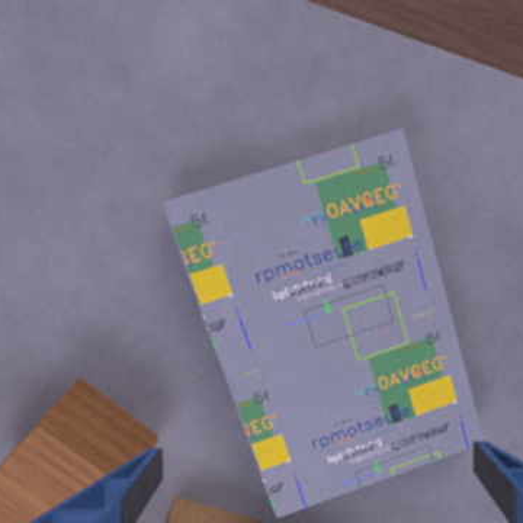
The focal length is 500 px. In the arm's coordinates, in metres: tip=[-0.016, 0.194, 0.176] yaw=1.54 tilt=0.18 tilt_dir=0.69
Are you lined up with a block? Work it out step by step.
Block: pixel (60, 458)
Where the gripper would land: (283, 306)
Gap right in the picture ≈ -0.114 m
Gap up in the picture ≈ -0.064 m
Picture right, in the arm's axes = (cos(yaw), sin(yaw)) = (cos(1.54), sin(1.54)) = (0.031, 1.000)
Picture up, in the arm's axes = (-sin(yaw), cos(yaw)) = (-1.000, 0.031)
Move = gap right · picture right + gap up · picture up = -0.114 · (0.031, 1.000) + (-0.064) · (-1.000, 0.031) = (0.060, -0.116) m
Goal = tip + move = (-0.016, 0.194) + (0.060, -0.116) = (0.044, 0.078) m
Length of the move = √(0.060² + (-0.116)²) = 0.131 m
Lined up (within 0.02 m)? 0.131 ≥ 0.02, so no
